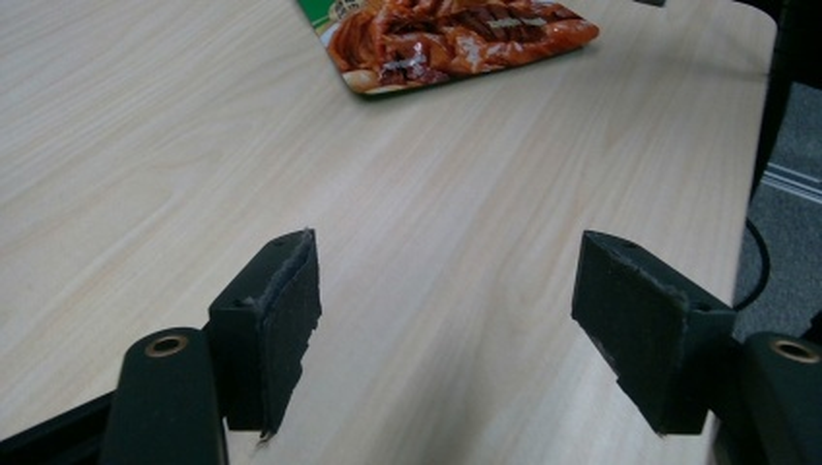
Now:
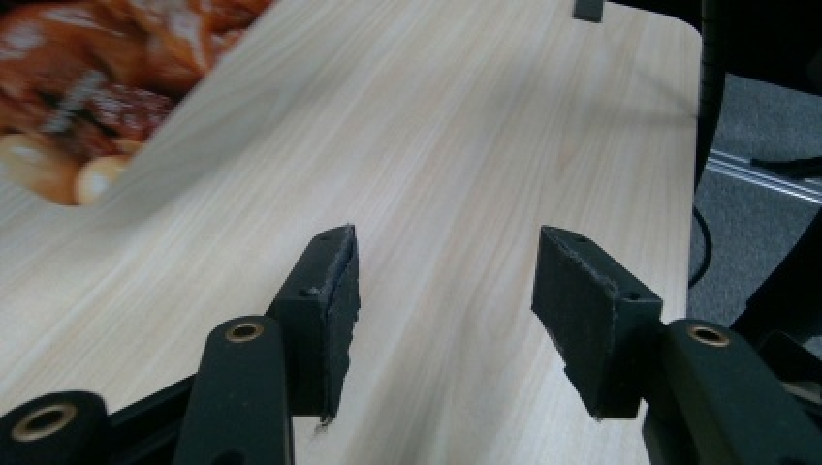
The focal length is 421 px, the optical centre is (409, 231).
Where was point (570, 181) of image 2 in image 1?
[617, 158]
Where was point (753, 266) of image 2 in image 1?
[816, 293]
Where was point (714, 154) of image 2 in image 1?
[780, 170]
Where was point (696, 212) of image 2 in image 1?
[754, 228]
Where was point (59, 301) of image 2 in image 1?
[110, 228]
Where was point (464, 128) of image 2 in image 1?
[509, 101]
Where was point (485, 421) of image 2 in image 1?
[507, 380]
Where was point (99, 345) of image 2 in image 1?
[142, 271]
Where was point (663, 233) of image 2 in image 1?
[715, 217]
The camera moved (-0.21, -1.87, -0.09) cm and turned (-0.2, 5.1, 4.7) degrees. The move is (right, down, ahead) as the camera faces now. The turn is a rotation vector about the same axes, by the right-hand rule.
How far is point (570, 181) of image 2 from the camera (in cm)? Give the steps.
Same point in image 1: (617, 158)
Lens distortion: small
Corrected for the turn = (617, 158) rotated by (0.2, -5.1, -4.7) degrees = (566, 145)
Disparity in y = 145 − 181 = -36 px
Pixels from centre = 145 − 231 = -86 px
Depth = (focal length × move down − pixels from centre × move ahead) ÷ disparity = (421 × (-1.87) − (-86) × (-0.09)) ÷ (-36) = (-787.27 − 7.74) ÷ (-36) = -795.01 ÷ (-36) = 22.1 cm
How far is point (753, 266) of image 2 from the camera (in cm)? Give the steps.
Same point in image 1: (816, 293)
Lens distortion: small
Corrected for the turn = (816, 293) rotated by (0.2, -5.1, -4.7) degrees = (752, 257)
Disparity in y = 257 − 266 = -9 px, too small to triangulate
Depth ≈ 93.1 cm
